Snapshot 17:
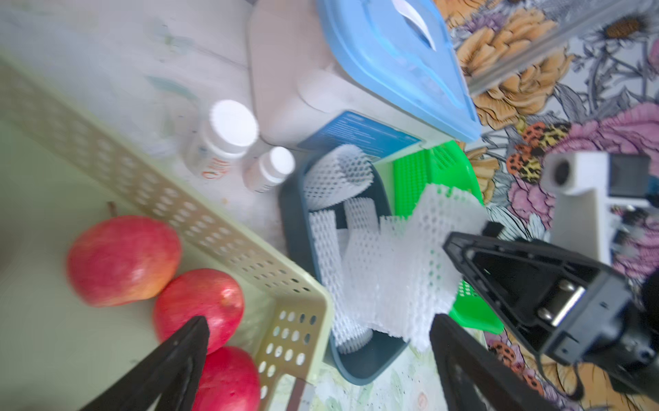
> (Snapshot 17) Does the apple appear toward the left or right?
Left.
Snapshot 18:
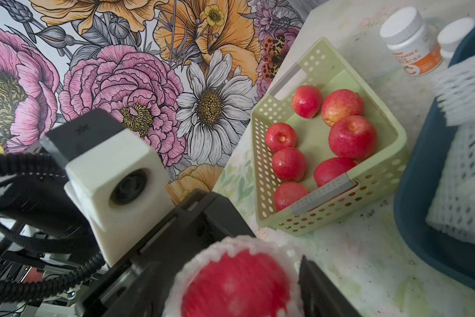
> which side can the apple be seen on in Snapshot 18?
Right.
